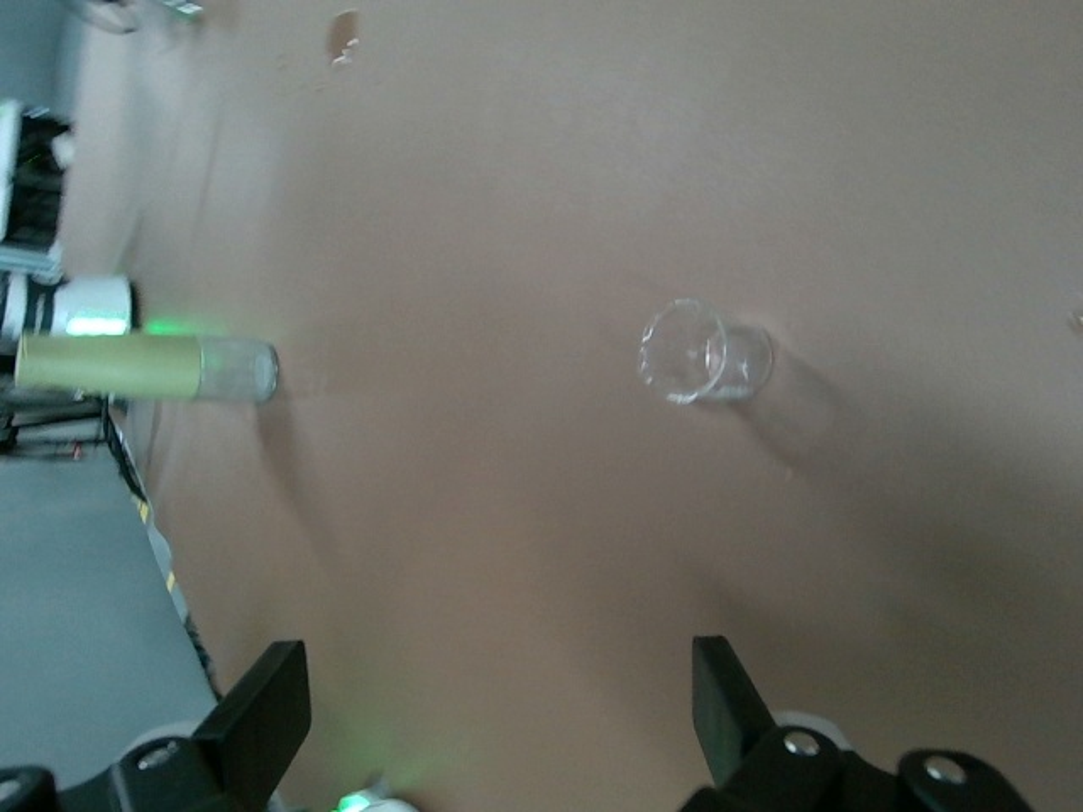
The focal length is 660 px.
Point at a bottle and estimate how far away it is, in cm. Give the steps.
Location: (144, 366)
Endpoints: (145, 400), (147, 334)
Apparent span = sqrt((147 - 145)^2 + (400 - 334)^2) = 66 px
Real span ≈ 6.8 cm
Depth = focal length * real span / apparent span = 660 * 6.8 / 66 = 68.0 cm
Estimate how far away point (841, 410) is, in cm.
33.0
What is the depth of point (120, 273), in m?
1.201
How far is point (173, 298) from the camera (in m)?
1.004
